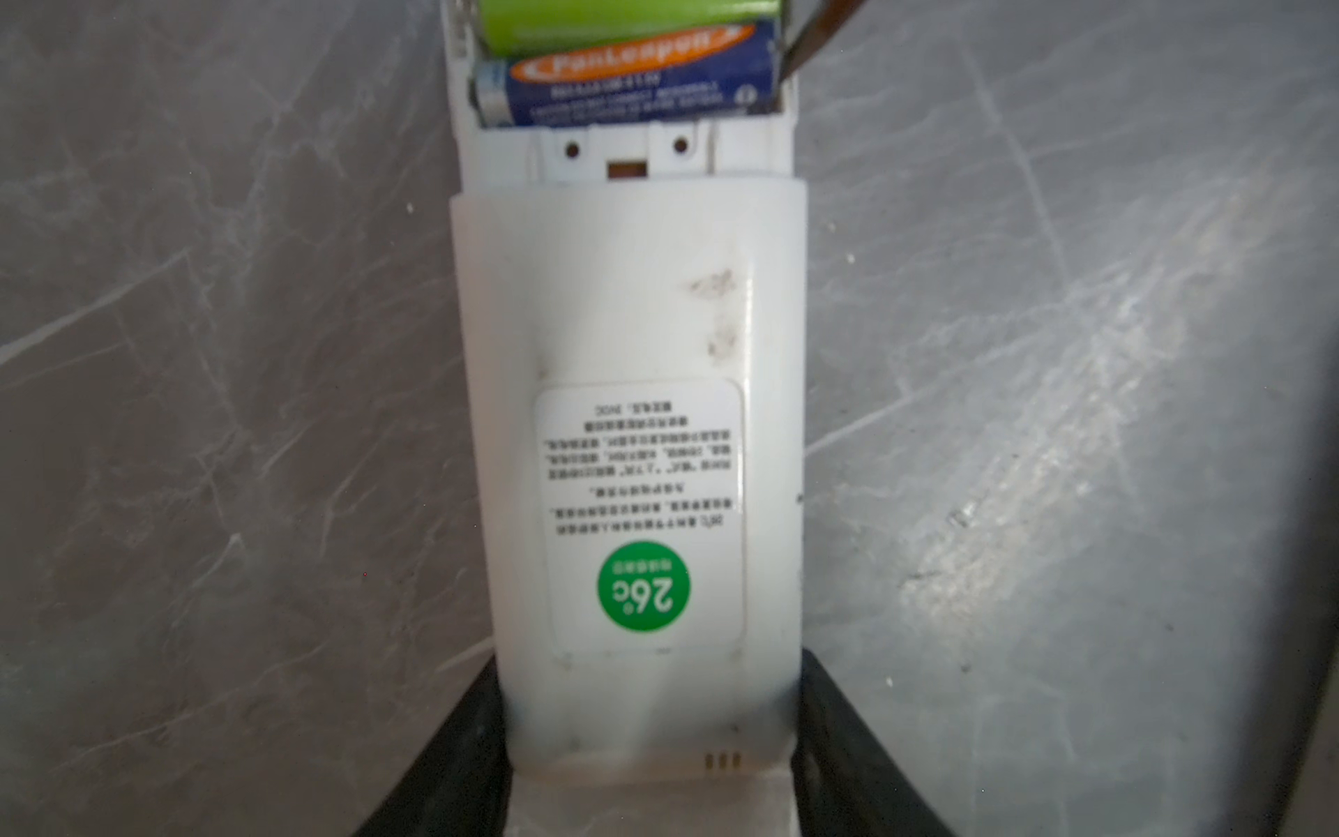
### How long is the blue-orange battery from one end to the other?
0.043 meters

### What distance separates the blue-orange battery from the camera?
0.065 meters

